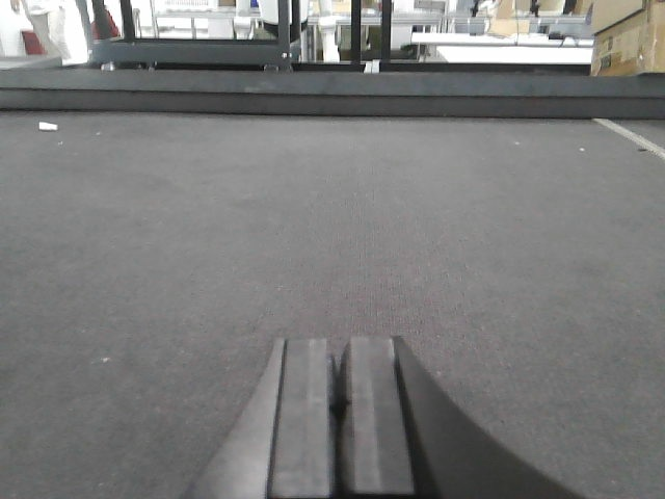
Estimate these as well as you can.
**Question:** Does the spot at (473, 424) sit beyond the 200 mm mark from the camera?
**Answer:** No.

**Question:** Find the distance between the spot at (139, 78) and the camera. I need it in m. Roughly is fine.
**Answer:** 0.97 m.

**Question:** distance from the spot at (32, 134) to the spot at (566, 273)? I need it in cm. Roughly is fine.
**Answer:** 83 cm.

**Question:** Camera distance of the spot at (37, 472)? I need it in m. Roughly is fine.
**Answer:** 0.27 m.

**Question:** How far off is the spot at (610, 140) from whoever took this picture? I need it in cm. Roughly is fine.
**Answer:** 81 cm.

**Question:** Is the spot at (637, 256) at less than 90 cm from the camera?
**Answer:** Yes.

